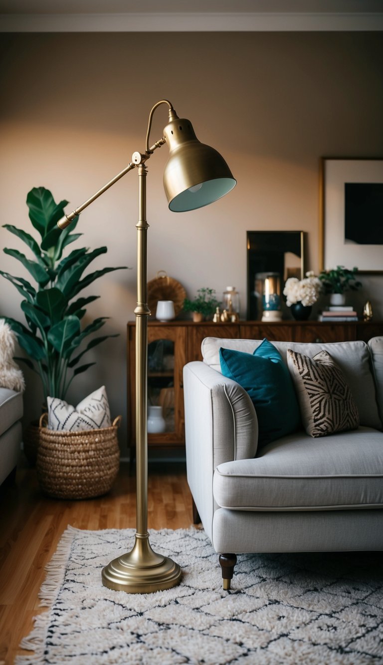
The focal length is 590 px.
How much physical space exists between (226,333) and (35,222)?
1294 mm

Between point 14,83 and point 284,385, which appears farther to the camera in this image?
point 14,83

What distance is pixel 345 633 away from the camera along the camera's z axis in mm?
1749

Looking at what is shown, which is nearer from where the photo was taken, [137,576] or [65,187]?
[137,576]

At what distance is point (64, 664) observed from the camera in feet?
5.21

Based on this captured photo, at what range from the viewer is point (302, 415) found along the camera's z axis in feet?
7.89

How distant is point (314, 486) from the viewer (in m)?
1.98

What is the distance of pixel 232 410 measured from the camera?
6.82 ft

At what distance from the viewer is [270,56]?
395 cm

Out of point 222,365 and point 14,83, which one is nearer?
point 222,365

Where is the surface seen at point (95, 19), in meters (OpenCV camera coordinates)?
(-0.62, -2.03, 3.84)

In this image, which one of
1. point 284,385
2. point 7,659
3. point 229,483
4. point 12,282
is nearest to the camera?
point 7,659

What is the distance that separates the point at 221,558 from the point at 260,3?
3327 mm

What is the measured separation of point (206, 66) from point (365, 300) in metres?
1.89

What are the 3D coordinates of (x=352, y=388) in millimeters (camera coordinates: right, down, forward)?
(724, 251, 2666)

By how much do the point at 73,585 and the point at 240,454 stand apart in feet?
2.42

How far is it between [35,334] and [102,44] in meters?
1.96

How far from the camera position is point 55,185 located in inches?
154

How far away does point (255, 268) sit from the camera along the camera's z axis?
156 inches

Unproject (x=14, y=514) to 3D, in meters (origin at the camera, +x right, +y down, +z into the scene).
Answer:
(-0.85, 0.88, 2.87)

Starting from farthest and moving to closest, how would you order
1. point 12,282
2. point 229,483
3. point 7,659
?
point 12,282, point 229,483, point 7,659

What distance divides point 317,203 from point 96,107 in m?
1.60

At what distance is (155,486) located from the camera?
11.2 feet
